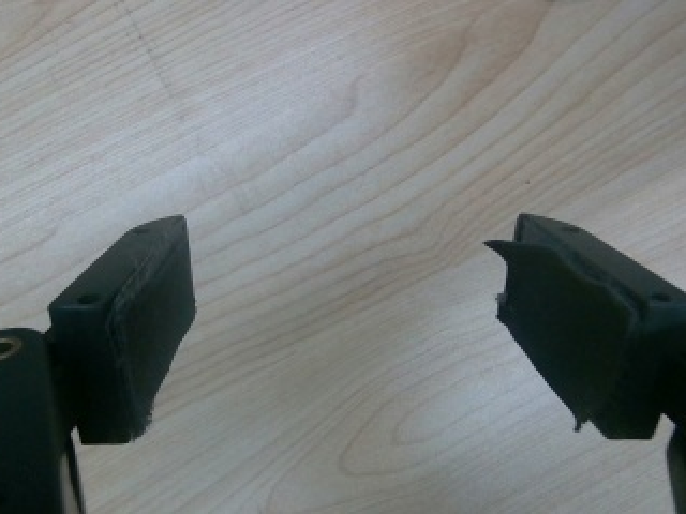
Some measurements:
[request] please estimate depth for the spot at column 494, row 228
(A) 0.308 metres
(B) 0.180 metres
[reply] B
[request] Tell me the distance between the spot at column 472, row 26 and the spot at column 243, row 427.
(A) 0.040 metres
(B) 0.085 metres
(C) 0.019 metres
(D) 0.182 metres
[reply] D
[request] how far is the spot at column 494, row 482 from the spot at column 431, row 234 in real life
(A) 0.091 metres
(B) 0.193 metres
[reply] A
